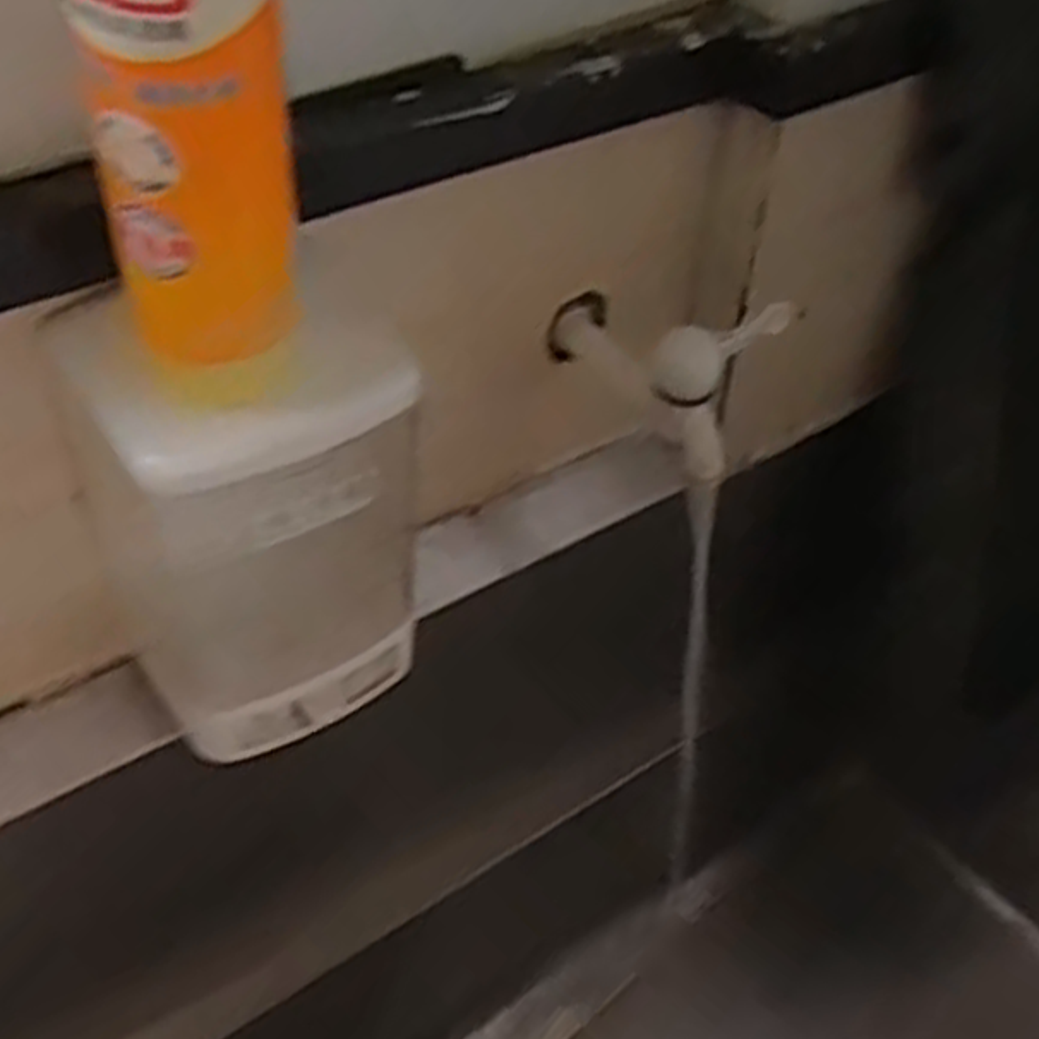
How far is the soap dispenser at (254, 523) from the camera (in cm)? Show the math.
Edge pixels: (302, 287), (302, 738)
Physical span ≈ 18.7 cm
Span in pixels = 738 − 287 = 451 px
Focal length ≈ 1270 px
Distance = focal length × physical span ÷ span in pixels = 1270 × 18.7 ÷ 451 = 52.7 cm
